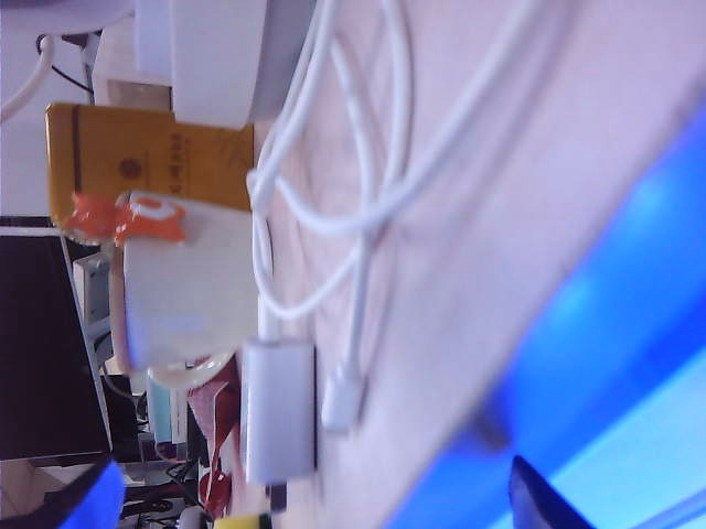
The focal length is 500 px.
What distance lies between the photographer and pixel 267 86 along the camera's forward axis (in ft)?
0.630

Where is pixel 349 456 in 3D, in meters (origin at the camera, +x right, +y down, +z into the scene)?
(-0.003, 0.059, 0.153)

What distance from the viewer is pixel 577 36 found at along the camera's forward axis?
0.209ft

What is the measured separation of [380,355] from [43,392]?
2.599ft

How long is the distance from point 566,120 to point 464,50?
0.101 feet

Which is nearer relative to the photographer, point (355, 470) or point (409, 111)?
point (409, 111)

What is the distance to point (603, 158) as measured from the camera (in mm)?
60

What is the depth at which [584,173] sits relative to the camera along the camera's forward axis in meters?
0.063

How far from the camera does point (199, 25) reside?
16.4 centimetres

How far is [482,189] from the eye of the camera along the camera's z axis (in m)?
0.084

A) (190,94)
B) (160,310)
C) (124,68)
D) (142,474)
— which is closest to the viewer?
(190,94)

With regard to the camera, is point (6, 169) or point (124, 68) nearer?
point (124, 68)

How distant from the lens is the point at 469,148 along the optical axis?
0.286 ft

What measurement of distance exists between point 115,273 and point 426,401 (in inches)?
7.99

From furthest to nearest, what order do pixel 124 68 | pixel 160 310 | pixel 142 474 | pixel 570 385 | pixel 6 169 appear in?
pixel 142 474, pixel 6 169, pixel 124 68, pixel 160 310, pixel 570 385

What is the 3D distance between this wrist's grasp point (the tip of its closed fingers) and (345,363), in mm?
41

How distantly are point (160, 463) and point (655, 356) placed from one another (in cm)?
143.0

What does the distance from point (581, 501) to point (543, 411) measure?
0.057 feet

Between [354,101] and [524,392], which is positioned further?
[354,101]

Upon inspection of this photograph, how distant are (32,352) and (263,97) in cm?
65.9

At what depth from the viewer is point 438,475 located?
0.104 m

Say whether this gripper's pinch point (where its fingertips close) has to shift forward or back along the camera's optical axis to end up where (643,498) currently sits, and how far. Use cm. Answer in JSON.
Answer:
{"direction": "back", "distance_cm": 2.2}

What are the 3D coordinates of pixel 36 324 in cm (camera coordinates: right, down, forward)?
(-41.7, 8.0, 65.2)

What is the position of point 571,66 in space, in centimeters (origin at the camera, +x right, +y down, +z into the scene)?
(2.7, -2.5, 6.5)

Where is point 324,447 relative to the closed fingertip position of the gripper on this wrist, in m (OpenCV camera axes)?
(-0.003, 0.028, 0.082)

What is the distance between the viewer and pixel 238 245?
27.8 centimetres

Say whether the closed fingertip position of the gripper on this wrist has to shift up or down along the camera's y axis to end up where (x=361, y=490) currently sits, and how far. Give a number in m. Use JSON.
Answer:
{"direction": "down", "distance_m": 0.028}
